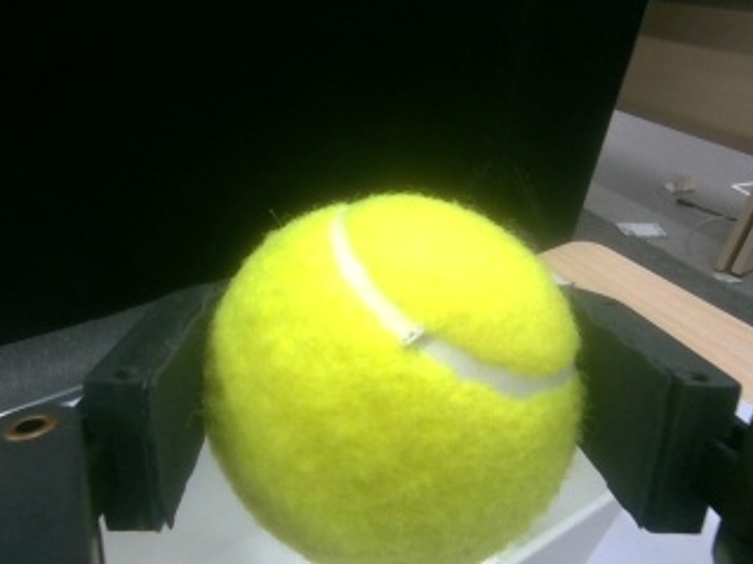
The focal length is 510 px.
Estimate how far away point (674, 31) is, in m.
1.430
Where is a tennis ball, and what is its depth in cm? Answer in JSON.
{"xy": [394, 388], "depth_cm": 6.9}
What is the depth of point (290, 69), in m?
1.013
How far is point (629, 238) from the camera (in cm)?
167.3
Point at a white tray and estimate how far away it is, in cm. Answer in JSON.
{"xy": [582, 518], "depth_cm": 14.8}
